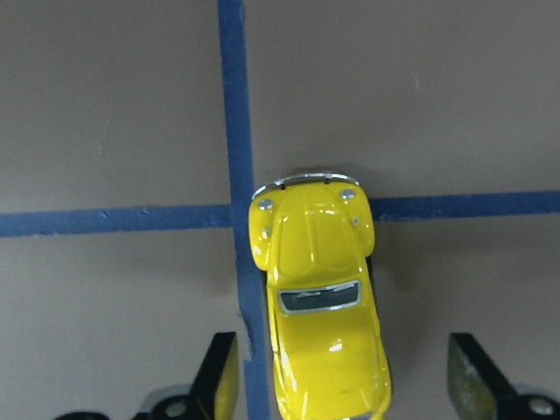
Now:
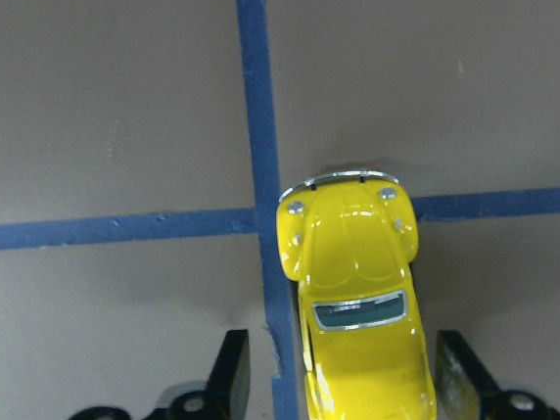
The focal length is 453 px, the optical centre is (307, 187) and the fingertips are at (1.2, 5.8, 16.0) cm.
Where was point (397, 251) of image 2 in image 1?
[355, 245]
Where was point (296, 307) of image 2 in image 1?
[265, 295]
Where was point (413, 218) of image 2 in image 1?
[370, 217]
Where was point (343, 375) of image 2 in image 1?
[304, 355]
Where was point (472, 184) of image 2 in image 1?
[426, 188]
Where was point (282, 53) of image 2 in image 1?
[258, 65]
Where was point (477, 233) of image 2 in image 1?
[431, 232]
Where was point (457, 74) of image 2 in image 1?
[414, 90]
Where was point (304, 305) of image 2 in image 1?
[272, 293]
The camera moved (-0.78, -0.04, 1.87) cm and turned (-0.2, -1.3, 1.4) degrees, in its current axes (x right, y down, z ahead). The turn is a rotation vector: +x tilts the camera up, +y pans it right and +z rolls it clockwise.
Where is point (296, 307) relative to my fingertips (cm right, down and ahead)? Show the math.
In image 1: (265, 295)
Lens distortion: small
Corrected for the turn = (265, 295) rotated by (0.2, 1.3, -1.4) degrees = (278, 294)
Parallax in x = 278 − 296 = -18 px
Pixels from centre = 278 − 307 = -29 px
Depth = (focal length × move right − pixels from centre × move ahead) / parallax = (453 × (-0.78) − (-29) × 1.87) / (-18) = (-353.34 − (-54.23)) / (-18) = -299.11 / (-18) = 16.6 cm
Right of the camera = (x − centre x) × depth / focal length = (296 − 307) × 16.6 / 453 = -0.4 cm
Down from the camera = (y − centre y) × depth / focal length = (307 − 187) × 16.6 / 453 = 4.4 cm
Offset = (right, down, depth) − fingertips = (-0.4, 4.4, 16.6) − (1.2, 5.8, 16.0) = (-1.6, -1.4, 0.6) cm
Is that point where the fingertips would close? maybe
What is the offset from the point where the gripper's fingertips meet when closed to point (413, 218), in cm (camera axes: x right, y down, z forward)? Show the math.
In image 1: (370, 217)
Lens distortion: small
Corrected for the turn = (370, 217) rotated by (0.2, 1.3, -1.4) degrees = (381, 214)
Parallax in x = 381 − 413 = -32 px
Pixels from centre = 381 − 307 = 74 px
Depth = (focal length × move right − pixels from centre × move ahead) / parallax = (453 × (-0.78) − 74 × 1.87) / (-32) = (-353.34 − 138.38) / (-32) = -491.72 / (-32) = 15.4 cm
Right of the camera = (x − centre x) × depth / focal length = (413 − 307) × 15.4 / 453 = 3.6 cm
Down from the camera = (y − centre y) × depth / focal length = (218 − 187) × 15.4 / 453 = 1.1 cm
Offset = (right, down, depth) − fingertips = (3.6, 1.1, 15.4) − (1.2, 5.8, 16.0) = (2.4, -4.7, -0.6) cm
Is that point where the fingertips would close? no
